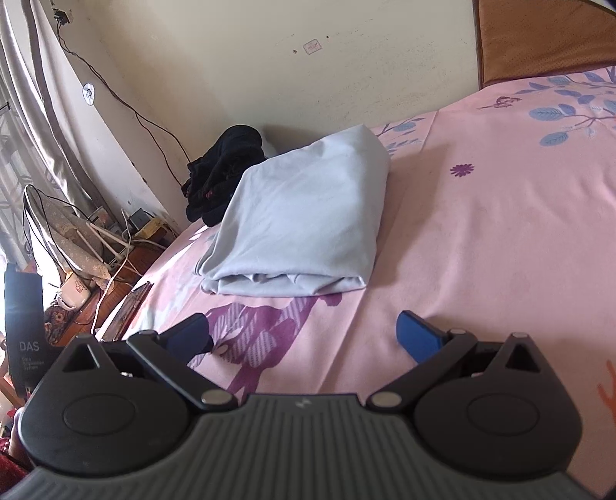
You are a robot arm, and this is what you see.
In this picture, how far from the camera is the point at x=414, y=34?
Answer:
36.3 cm.
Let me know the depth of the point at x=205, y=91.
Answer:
62.5 cm.
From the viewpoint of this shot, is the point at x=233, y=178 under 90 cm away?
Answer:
Yes.
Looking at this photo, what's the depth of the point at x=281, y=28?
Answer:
44.8 cm.
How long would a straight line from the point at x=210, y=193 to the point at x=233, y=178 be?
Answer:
5.7 cm.
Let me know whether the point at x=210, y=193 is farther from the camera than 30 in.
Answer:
No.
